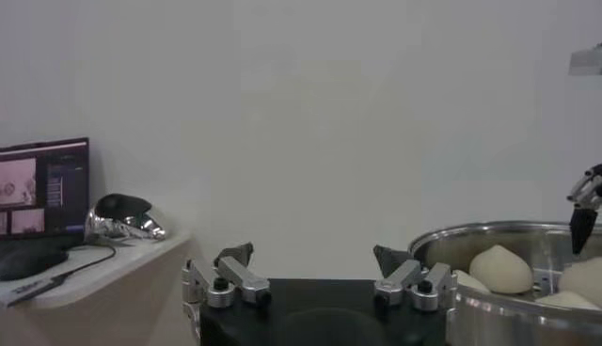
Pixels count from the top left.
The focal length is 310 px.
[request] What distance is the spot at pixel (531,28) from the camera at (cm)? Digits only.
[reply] 60.4
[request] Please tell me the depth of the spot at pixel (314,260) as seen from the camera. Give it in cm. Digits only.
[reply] 71.2
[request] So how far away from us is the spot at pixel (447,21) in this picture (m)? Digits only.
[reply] 0.630
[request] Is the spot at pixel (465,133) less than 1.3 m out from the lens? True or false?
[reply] True
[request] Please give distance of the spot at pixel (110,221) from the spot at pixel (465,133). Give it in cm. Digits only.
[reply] 78.8
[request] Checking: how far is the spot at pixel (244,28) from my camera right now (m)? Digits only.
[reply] 0.704
